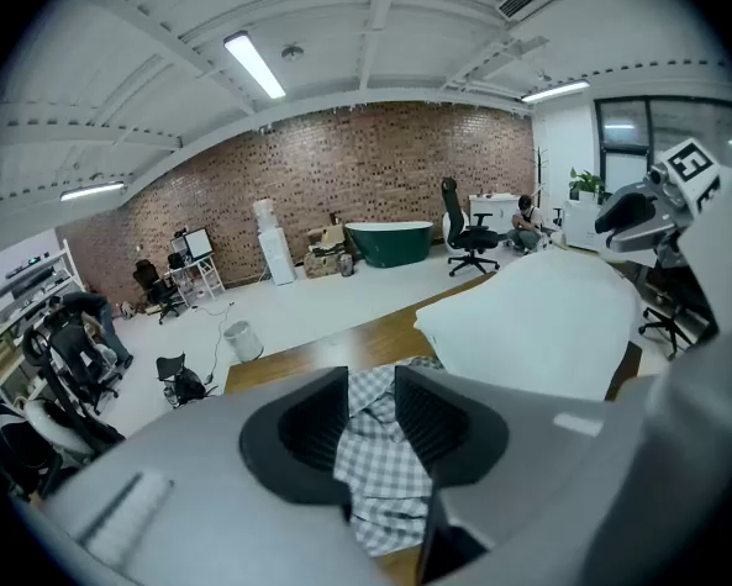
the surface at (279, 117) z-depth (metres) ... 1.96
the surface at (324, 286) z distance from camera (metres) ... 2.54
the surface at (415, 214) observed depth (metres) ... 3.00
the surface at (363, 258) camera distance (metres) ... 3.15
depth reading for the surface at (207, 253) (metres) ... 2.51
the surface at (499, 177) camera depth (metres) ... 2.88
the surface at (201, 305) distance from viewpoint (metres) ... 2.62
